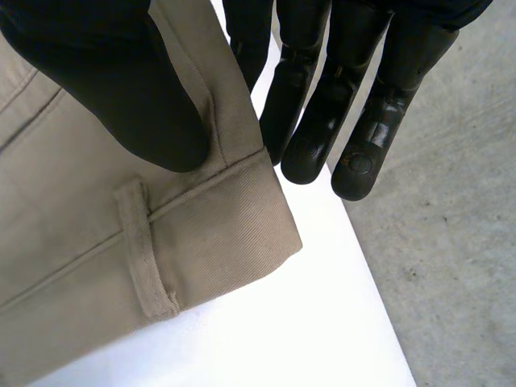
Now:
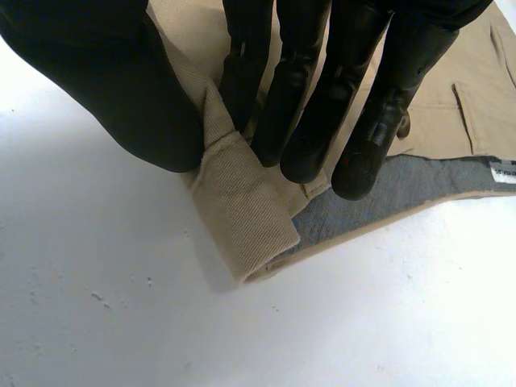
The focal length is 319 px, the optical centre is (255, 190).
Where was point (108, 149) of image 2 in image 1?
out of view
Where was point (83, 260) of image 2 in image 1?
out of view
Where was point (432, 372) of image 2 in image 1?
out of view
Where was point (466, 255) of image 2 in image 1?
out of view
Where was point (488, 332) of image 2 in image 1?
out of view
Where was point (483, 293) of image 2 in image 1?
out of view
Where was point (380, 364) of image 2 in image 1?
out of view
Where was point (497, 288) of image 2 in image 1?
out of view
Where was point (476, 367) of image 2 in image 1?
out of view
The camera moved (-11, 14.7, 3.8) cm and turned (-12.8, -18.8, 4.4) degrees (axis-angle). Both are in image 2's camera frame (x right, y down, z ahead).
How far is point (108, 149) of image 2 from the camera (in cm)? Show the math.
Same point in image 1: out of view, so can't triangulate
Depth ≈ 12.1 cm
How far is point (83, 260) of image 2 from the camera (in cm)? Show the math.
Same point in image 1: out of view, so can't triangulate
Depth ≈ 10.9 cm
